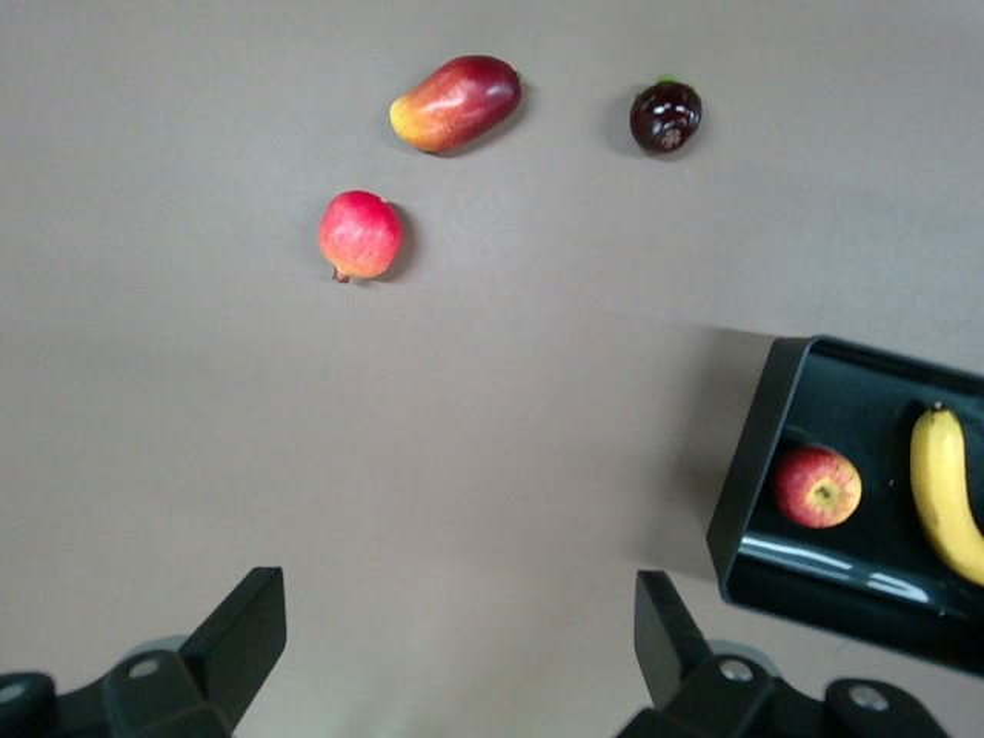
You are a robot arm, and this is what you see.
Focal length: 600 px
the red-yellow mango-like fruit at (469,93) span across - 0.065 meters.
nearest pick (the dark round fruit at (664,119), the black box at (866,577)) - The dark round fruit.
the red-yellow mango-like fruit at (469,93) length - 0.116 meters.
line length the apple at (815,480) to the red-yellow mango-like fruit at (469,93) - 0.453 meters.
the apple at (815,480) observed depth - 0.518 meters.
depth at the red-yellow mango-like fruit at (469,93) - 0.516 meters.
